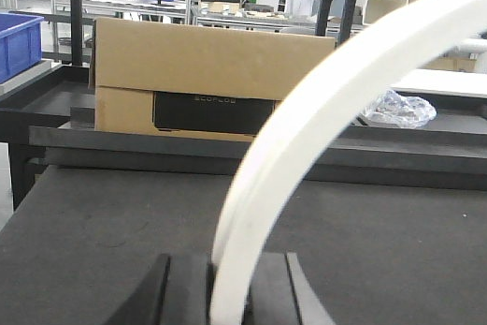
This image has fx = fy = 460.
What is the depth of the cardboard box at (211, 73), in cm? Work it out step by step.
Actual span: about 20.9 cm
Edge pixels: (206, 138), (215, 28)
Span in the image = sqrt((215 - 206)^2 + (138 - 28)^2) = 110 px
Distance from the camera = focal length * actual span / span in the image = 460 * 20.9 / 110 = 87.4 cm
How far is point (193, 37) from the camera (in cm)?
85.5
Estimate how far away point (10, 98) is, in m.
1.319
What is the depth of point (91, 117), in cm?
108.2
